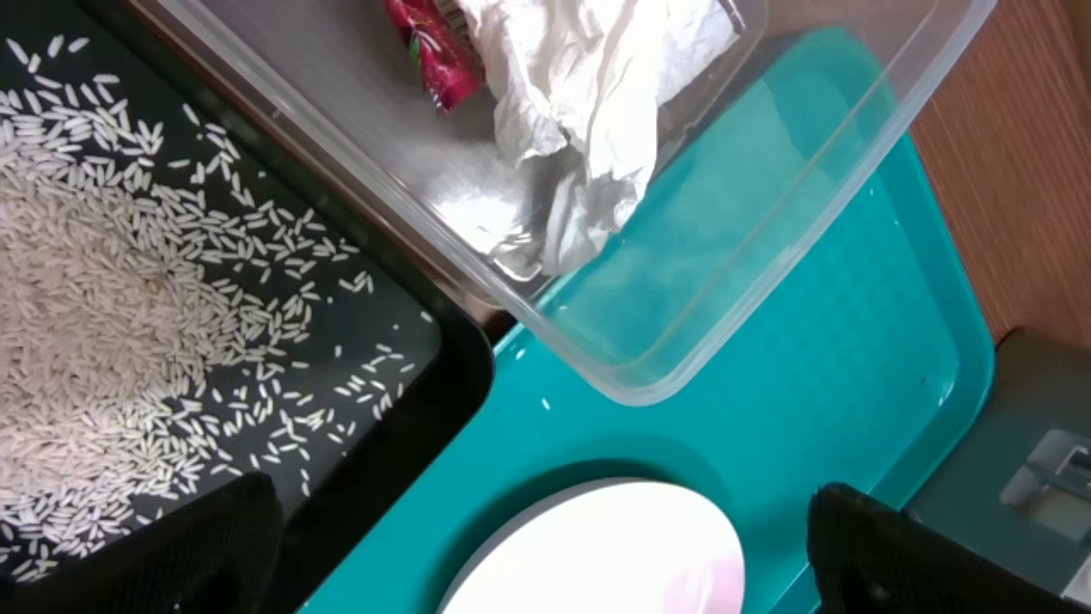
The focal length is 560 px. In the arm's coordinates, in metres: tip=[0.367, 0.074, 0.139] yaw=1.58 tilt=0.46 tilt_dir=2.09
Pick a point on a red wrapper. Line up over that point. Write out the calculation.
Red wrapper: pixel (449, 70)
Where the gripper would land: (398, 311)
Gap right in the image: about 0.009 m
Gap up in the image: about 0.084 m
Image right, in the arm's axes = (cos(yaw), sin(yaw)) = (cos(1.58), sin(1.58)) = (-0.009, 1.000)
Image up, in the arm's axes = (-sin(yaw), cos(yaw)) = (-1.000, -0.009)
Move = gap right * image right + gap up * image up = 0.009 * (-0.009, 1.000) + 0.084 * (-1.000, -0.009) = (-0.084, 0.008) m
Goal = tip + move = (0.367, 0.074) + (-0.084, 0.008) = (0.283, 0.082) m
Distance to move = sqrt((-0.084)^2 + 0.008^2) = 0.084 m
Already lined up (within 0.02 m)? 0.084 >= 0.02, so no
